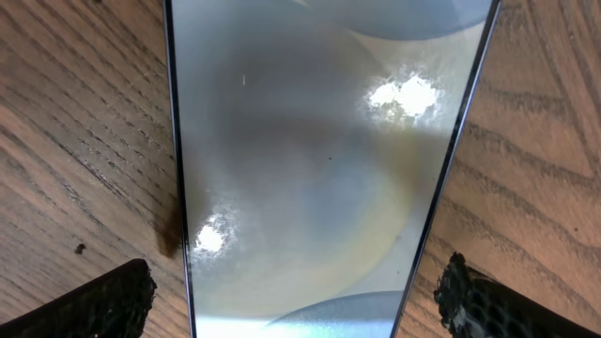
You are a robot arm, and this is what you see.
The along-axis distance from the fingertips to the phone at <322, 84> works out to 1.0 centimetres.
In tool coordinates, the vertical delta from the gripper's pointing axis to the phone at <322, 84> is 5.7 centimetres up.
Taken left-right from the claw, the phone at <322, 84> is located 0.6 centimetres right.
